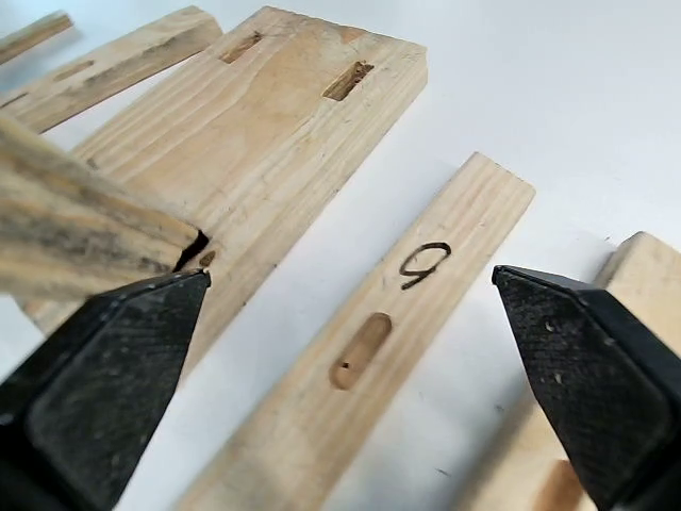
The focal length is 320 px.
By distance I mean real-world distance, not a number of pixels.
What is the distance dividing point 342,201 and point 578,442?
0.147m

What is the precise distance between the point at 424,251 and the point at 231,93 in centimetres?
15.5

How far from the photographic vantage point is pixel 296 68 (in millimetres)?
201

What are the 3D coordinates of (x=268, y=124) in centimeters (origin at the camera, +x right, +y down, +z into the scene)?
(-4.4, -7.9, 18.1)

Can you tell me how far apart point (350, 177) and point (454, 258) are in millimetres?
85

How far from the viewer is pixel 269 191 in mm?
160

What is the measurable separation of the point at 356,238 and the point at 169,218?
87mm

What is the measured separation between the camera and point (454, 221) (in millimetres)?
146

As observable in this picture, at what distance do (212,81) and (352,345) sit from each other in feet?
0.626

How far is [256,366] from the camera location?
14.1cm

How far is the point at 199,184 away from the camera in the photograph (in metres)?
0.165

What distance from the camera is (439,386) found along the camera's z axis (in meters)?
0.129

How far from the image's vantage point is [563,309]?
0.223ft

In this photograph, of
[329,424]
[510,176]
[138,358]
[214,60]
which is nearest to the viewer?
[138,358]

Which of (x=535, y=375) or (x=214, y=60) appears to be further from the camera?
(x=214, y=60)

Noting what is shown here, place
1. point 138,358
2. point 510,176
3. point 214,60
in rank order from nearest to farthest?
point 138,358
point 510,176
point 214,60

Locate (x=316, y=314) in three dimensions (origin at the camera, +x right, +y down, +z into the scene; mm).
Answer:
(-14, 23, 150)

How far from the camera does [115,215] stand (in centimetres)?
11.8

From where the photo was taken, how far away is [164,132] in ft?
0.619

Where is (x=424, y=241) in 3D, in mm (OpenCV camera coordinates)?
(34, -11, 143)

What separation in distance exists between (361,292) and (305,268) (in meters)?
0.042

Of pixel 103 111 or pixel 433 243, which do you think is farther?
pixel 103 111

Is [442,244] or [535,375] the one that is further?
[442,244]
